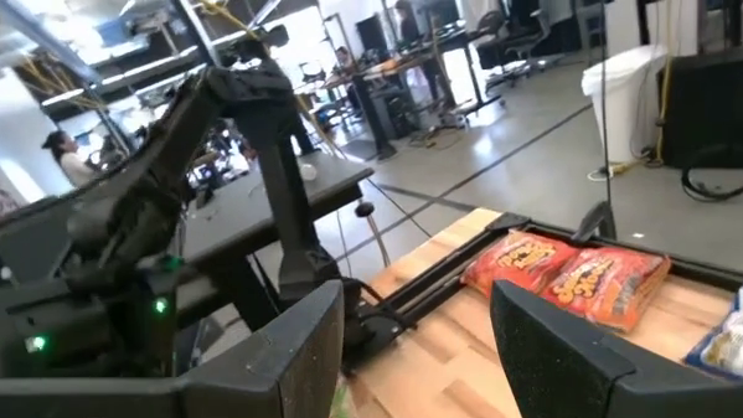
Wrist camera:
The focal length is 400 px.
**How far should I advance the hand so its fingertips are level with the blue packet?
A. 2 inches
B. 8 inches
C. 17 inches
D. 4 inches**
B

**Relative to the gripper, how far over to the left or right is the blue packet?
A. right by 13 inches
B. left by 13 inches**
A

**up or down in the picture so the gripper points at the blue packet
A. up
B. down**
B

